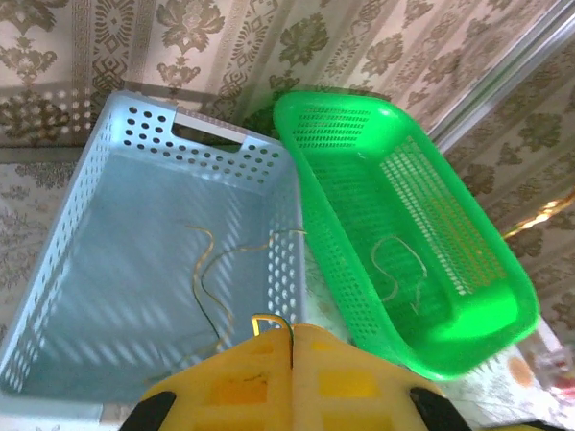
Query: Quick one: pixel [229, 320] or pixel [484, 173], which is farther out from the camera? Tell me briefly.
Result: Of the pair pixel [484, 173] and pixel [229, 320], the one farther out is pixel [484, 173].
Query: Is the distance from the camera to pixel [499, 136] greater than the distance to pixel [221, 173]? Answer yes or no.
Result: yes
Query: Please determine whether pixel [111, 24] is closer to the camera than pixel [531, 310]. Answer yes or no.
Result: yes
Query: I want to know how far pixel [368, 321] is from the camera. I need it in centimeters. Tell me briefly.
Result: In camera coordinates, pixel [368, 321] has a depth of 38.3 centimetres.
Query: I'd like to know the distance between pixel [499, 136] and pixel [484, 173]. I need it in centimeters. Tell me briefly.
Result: The Euclidean distance from pixel [499, 136] to pixel [484, 173] measures 7.4 centimetres.
